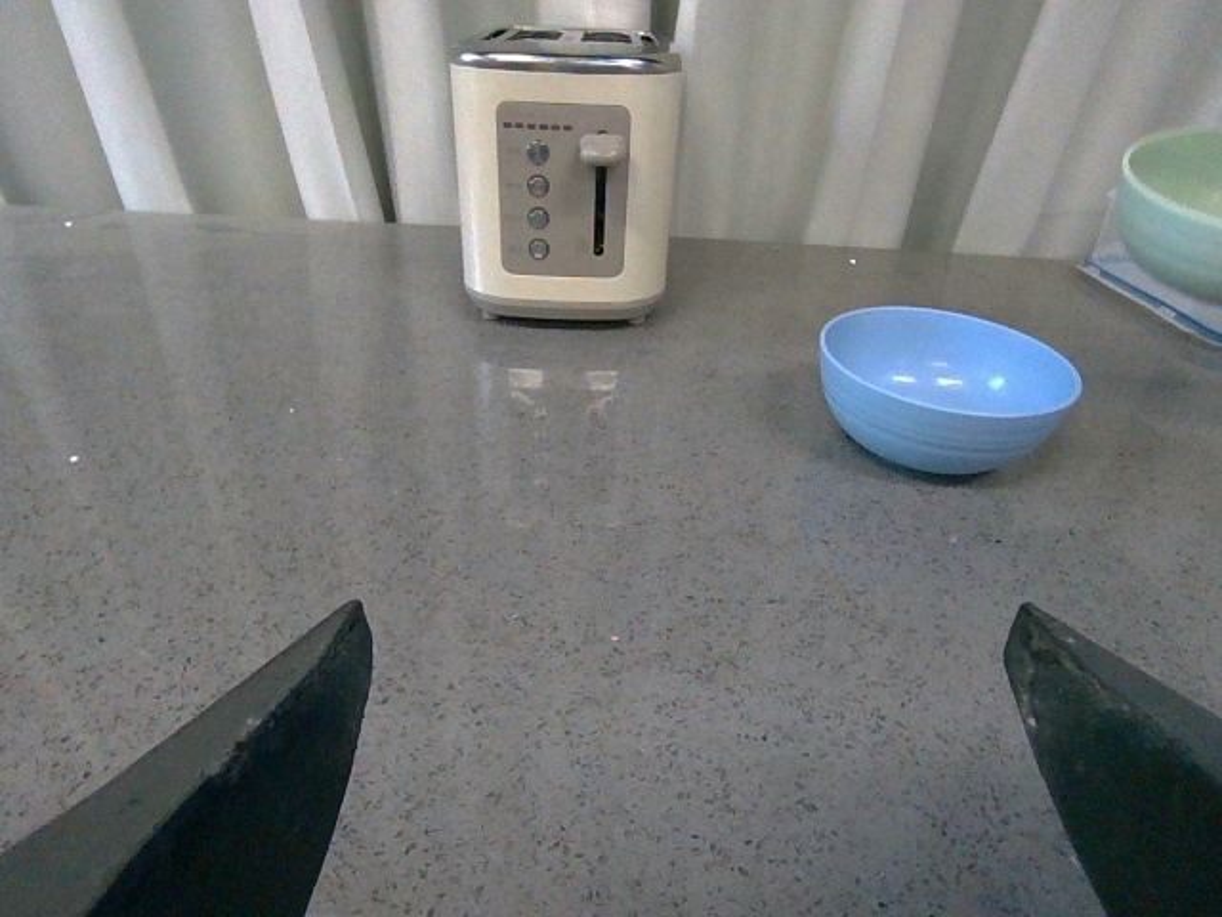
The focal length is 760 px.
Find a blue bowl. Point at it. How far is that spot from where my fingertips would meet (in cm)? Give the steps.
Where the fingertips would meet: at (677, 630), depth: about 10.2 cm
Blue bowl: at (951, 384), depth: about 45.4 cm
Ahead = object depth - fingertip depth = 45.4 - 10.2 = 35.2 cm
Right of the fingertips: about 19.5 cm
Down from the fingertips: about -7.2 cm
Distance = sqrt(ahead^2 + right^2 + down^2) = sqrt(35.2^2 + 19.5^2 + (-7.2)^2) = 40.9 cm
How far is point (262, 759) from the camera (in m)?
0.073
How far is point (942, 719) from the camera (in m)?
0.269
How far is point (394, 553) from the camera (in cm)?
33.7
